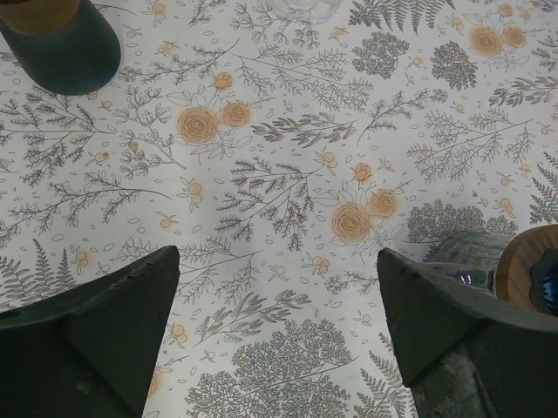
The surface at (196,384) and the surface at (127,102) are 27.5 cm apart.
Along the camera's viewing axis, the surface at (14,292) is 29.0 cm out.
The camera is separated from the surface at (196,384) by 29.5 cm.
In the comparison between the surface at (525,43) and the surface at (99,103), the closer to the camera is the surface at (99,103).
The surface at (99,103) and the surface at (261,29) sit about 18.7 cm from each other.
